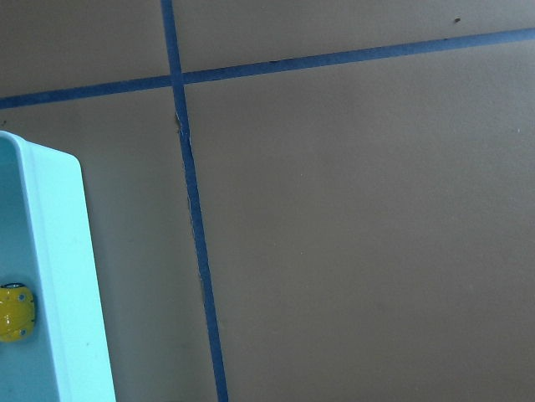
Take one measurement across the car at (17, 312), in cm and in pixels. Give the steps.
True size ≈ 5.0 cm
Opposite edges: (17, 283), (17, 340)
Size in pixels = 340 − 283 = 57 px
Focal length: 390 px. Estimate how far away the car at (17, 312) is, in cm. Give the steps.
Depth = focal length × true size / size in pixels = 390 × 5.0 / 57 = 34.2 cm
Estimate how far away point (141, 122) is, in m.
0.352
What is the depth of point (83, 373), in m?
0.315
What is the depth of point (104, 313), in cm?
36.3
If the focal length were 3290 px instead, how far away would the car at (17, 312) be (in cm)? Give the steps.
Depth = focal length × true size / size in pixels = 3290 × 5.0 / 57 = 288.6 cm
